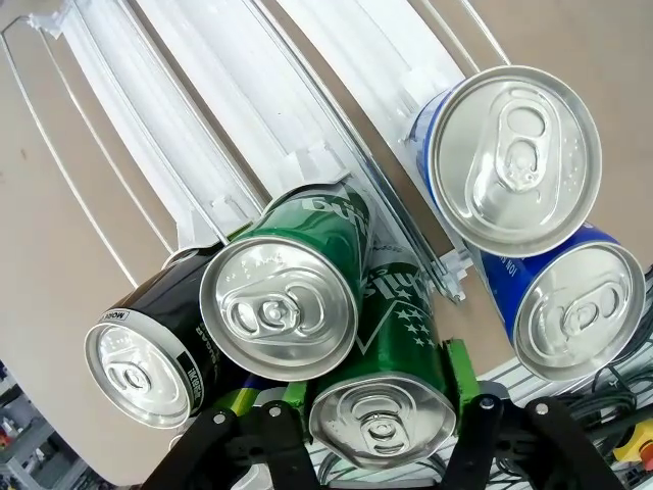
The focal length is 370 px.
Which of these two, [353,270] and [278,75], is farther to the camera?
[278,75]

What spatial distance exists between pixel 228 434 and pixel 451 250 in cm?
18.9

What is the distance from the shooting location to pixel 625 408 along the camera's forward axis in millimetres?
380

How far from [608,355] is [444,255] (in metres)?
0.147

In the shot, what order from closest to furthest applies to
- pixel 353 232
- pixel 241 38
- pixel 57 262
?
pixel 353 232 → pixel 241 38 → pixel 57 262

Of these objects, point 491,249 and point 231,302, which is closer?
point 491,249

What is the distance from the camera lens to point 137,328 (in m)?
0.121

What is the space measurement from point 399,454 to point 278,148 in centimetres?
18.6

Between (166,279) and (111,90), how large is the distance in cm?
18.2

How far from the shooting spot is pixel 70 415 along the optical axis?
0.408 meters

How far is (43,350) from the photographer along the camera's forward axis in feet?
1.205

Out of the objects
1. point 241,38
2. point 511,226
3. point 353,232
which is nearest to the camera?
point 511,226

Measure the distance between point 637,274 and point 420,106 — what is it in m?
0.156

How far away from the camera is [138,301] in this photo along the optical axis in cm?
13.4

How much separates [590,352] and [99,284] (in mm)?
367

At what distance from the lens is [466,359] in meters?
0.123

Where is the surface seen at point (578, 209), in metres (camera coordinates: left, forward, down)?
(-0.070, 0.086, -0.010)

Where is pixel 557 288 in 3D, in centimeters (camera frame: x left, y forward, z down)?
(-6.9, 9.4, 1.2)

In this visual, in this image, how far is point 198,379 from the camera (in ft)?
0.423

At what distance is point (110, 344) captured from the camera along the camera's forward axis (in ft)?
0.415

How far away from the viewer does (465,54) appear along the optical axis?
0.197 meters

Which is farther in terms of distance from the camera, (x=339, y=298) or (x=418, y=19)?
(x=418, y=19)

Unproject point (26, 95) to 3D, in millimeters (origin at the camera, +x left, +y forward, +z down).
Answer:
(296, 256, -150)
